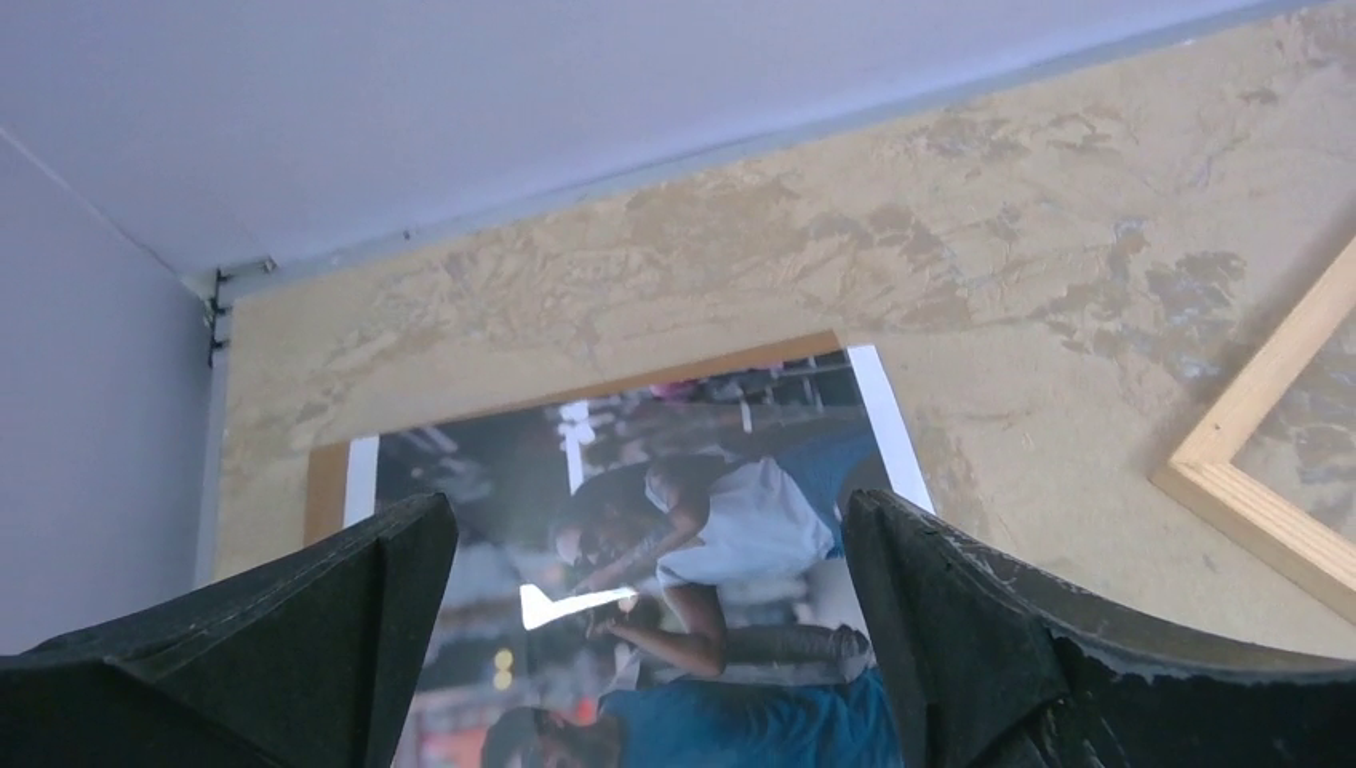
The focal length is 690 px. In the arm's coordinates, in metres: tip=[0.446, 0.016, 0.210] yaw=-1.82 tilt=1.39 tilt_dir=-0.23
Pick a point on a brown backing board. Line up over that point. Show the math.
Brown backing board: at (328, 480)
Going straight down, the gripper lands at: (714, 669)
Gap right in the image ~ -0.208 m
Gap up in the image ~ 0.100 m
Image right, in the arm's axes = (cos(yaw), sin(yaw)) = (cos(-1.82), sin(-1.82)) = (-0.247, -0.969)
Image up, in the arm's axes = (-sin(yaw), cos(yaw)) = (0.969, -0.247)
Move = gap right * image right + gap up * image up = -0.208 * (-0.247, -0.969) + 0.100 * (0.969, -0.247) = (0.148, 0.177) m
Goal = tip + move = (0.446, 0.016) + (0.148, 0.177) = (0.594, 0.193) m
Length of the move = sqrt(0.148**2 + 0.177**2) = 0.231 m
Lined up before the move (within 0.02 m)? 0.231 >= 0.02, so no
